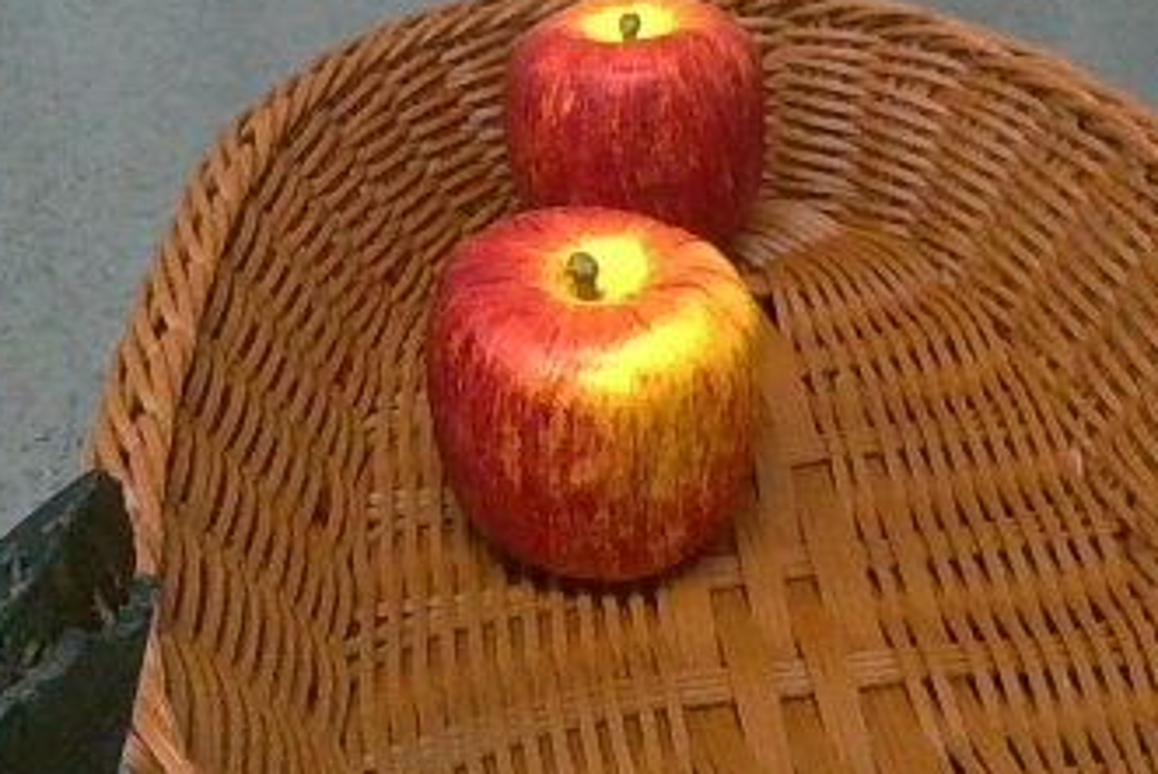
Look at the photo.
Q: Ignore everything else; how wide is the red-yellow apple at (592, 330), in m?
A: Just about 0.06 metres.
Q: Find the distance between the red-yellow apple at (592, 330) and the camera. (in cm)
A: 26 centimetres from the camera.
